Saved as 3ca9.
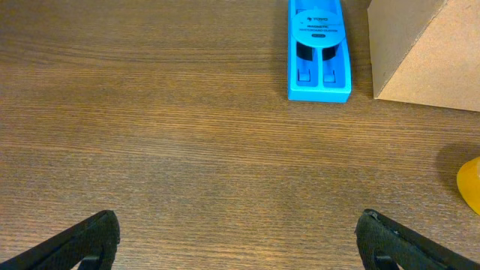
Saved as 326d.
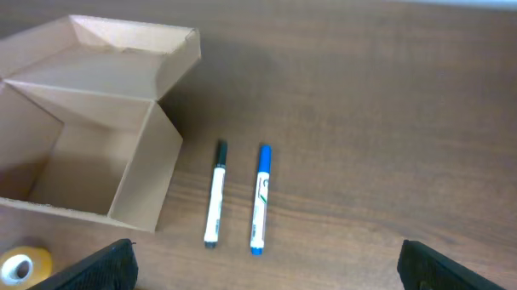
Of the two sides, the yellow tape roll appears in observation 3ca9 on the right.
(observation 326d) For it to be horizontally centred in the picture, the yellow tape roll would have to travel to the right.
